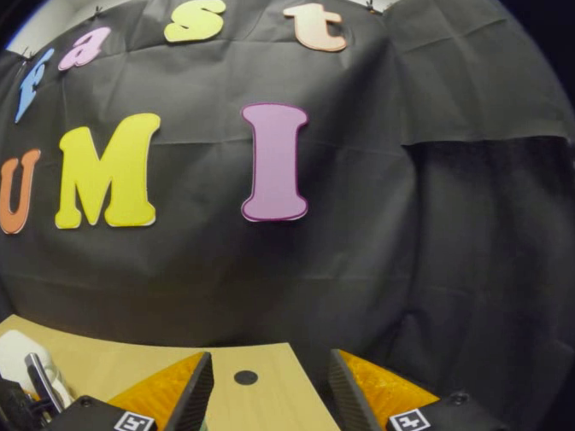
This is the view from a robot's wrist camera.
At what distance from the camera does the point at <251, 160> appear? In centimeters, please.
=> 70.3 cm
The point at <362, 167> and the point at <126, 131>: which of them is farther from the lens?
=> the point at <362, 167>
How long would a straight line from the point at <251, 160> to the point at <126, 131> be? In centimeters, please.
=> 34.9 cm
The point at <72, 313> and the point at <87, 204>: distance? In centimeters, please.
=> 36.9 cm
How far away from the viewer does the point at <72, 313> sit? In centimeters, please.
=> 58.9 cm
